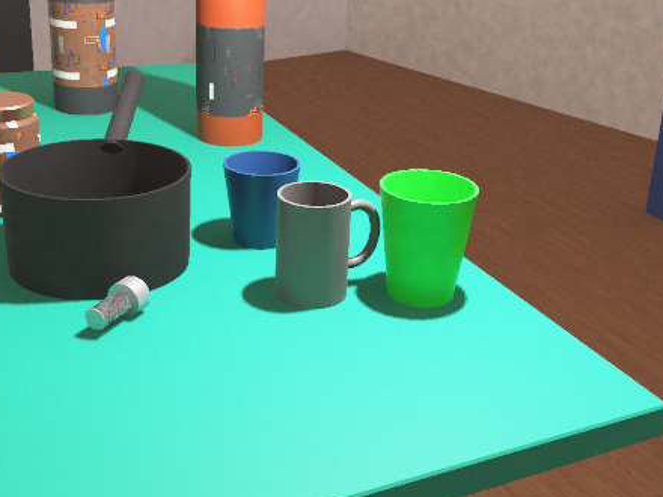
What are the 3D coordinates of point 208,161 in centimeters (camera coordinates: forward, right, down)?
(121.6, -15.3, -10.8)

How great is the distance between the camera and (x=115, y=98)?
139.7cm

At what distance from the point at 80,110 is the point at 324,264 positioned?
657 mm

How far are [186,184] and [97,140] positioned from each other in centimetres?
13.9

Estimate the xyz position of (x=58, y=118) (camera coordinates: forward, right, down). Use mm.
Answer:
(1355, -376, -180)

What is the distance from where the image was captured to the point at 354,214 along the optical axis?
107.6 centimetres

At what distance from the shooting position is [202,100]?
126.5 centimetres

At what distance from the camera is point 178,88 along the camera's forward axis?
153.3 centimetres

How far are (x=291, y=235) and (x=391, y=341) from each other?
0.411 ft

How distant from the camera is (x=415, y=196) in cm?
90.5

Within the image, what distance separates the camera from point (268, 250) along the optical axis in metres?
0.98

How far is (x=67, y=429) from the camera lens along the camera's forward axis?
0.69m

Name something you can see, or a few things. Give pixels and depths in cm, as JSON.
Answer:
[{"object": "cup", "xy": [256, 193], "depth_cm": 94.5}]

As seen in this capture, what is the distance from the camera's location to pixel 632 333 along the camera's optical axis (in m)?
2.62
